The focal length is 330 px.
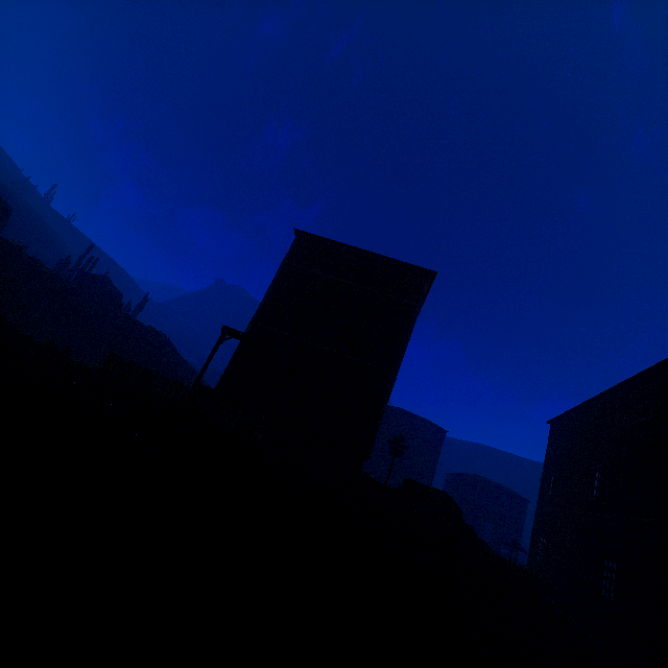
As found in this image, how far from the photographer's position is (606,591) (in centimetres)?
1422

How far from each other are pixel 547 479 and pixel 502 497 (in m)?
22.5

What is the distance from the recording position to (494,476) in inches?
3130

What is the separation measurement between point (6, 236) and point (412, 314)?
56.2m

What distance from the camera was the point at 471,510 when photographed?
41062mm

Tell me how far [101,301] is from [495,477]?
278 feet

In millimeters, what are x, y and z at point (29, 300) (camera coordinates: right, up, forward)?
(-20226, 2255, 22203)

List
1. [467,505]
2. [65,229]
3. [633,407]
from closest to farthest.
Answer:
[633,407] < [467,505] < [65,229]

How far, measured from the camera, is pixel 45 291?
79.4 ft

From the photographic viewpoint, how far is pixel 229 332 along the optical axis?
1529 centimetres

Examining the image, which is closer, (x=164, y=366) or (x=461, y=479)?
(x=164, y=366)

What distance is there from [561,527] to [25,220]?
231ft

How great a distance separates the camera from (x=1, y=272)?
21109 millimetres

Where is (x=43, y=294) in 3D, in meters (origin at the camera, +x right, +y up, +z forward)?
(-20.72, 2.79, 23.81)

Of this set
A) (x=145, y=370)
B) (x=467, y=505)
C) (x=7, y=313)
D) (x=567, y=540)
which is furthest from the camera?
(x=467, y=505)

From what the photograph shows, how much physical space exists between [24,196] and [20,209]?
2162 cm

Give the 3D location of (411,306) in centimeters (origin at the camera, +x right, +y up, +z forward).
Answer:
(410, 146, 1762)

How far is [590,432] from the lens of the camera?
1847 cm

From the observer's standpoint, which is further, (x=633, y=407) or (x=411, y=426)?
(x=411, y=426)

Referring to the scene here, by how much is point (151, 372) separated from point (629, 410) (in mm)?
20196

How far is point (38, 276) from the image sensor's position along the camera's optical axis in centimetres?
2419

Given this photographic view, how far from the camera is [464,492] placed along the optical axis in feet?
137
